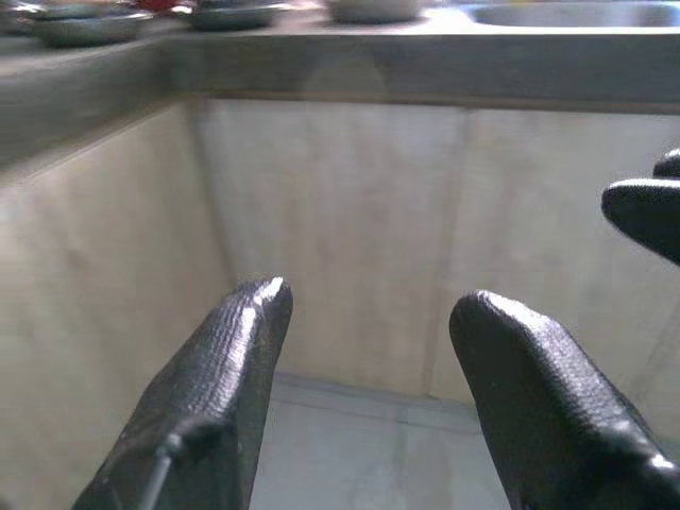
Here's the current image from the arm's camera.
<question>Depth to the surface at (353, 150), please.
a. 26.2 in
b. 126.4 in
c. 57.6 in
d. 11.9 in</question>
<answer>a</answer>
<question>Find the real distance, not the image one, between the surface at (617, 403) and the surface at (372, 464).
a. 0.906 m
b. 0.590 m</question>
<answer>a</answer>
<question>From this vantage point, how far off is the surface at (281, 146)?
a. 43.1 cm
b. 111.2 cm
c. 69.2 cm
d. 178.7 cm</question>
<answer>c</answer>
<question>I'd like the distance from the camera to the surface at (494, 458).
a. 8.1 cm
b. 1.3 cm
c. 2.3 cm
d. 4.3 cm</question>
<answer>a</answer>
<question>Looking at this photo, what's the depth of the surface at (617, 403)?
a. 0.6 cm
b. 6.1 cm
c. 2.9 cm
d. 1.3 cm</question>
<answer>b</answer>
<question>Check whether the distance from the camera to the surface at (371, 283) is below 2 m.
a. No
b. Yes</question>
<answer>b</answer>
